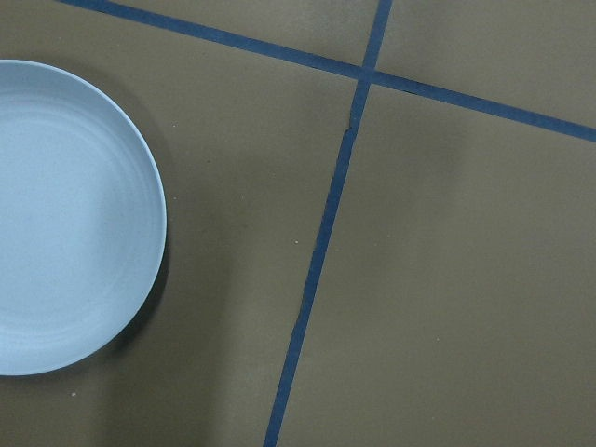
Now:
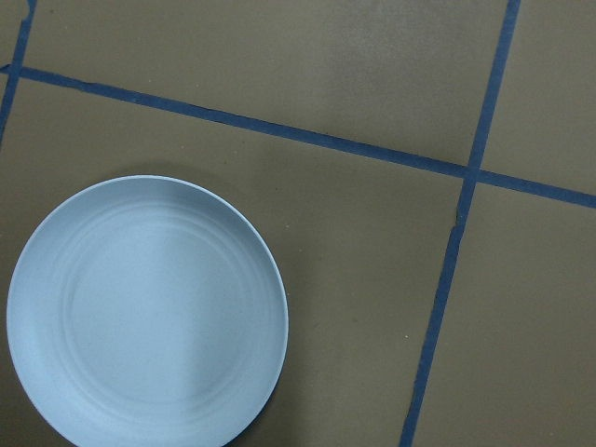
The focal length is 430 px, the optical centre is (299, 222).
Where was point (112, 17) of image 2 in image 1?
out of view
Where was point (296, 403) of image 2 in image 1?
[183, 312]
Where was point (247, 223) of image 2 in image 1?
[124, 115]
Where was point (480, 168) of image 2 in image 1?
[375, 69]
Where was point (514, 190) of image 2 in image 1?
[408, 93]
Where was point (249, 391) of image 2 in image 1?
[129, 297]
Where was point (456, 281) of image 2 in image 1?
[348, 185]
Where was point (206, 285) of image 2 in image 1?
[84, 187]
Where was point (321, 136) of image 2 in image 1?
[211, 30]
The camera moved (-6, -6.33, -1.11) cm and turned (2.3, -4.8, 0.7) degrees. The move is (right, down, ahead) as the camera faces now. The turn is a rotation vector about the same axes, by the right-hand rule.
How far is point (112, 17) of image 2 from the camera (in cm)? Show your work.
Same point in image 1: out of view, so can't triangulate
Estimated depth ≈ 36.8 cm
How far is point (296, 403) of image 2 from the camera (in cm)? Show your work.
Same point in image 1: (183, 312)
Lens distortion: small
With the camera's turn undone = (183, 312) rotated by (-2.3, 4.8, -0.7) degrees = (221, 330)
Disparity in x = 221 - 296 = -75 px
Pixels from centre = 221 - 299 = -78 px
Depth = (focal length * move right - pixels from centre * move ahead) / disparity = (430 * (-6) - (-78) * (-1.11)) / (-75) = (-2580 - 86.58) / (-75) = -2666.58 / (-75) = 35.6 cm
